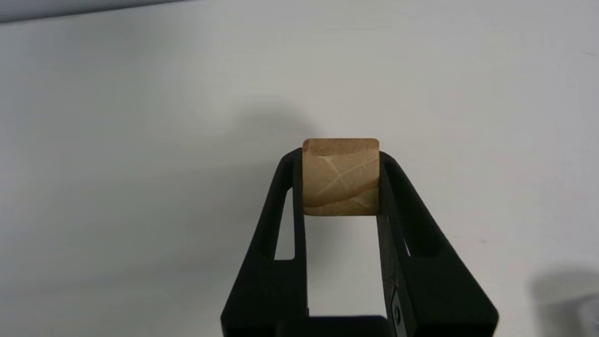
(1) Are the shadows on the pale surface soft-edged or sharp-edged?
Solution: Soft-edged
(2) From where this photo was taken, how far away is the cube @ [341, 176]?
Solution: Approximately 114 mm
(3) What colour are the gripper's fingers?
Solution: Black
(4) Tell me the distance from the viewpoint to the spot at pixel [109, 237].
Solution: Approximately 170 mm
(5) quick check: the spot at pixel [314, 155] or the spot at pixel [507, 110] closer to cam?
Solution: The spot at pixel [314, 155]
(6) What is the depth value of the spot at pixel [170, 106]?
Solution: Approximately 174 mm
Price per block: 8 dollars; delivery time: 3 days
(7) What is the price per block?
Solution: 8 dollars
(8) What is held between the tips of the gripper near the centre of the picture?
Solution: A small wooden block
